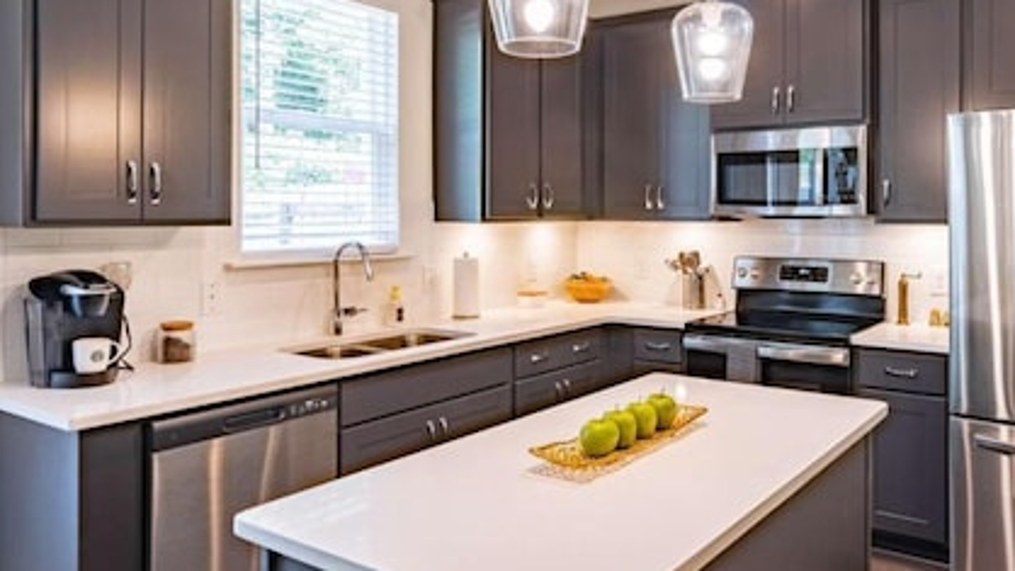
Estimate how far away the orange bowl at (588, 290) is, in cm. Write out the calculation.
Opposite edges: (565, 291), (613, 288)
Physical size ≈ 27.3 cm
Apparent size = √((613 − 565)² + (291 − 288)²) = 48 px
Focal length ≈ 880 px
Depth = focal length × physical size / apparent size = 880 × 27.3 / 48 = 500.5 cm
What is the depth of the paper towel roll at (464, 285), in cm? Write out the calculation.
Opposite edges: (465, 250), (466, 319)
Physical size ≈ 33.5 cm
Apparent size = √((466 − 465)² + (319 − 250)²) = 69 px
Depth = focal length × physical size / apparent size = 880 × 33.5 / 69 = 427.2 cm
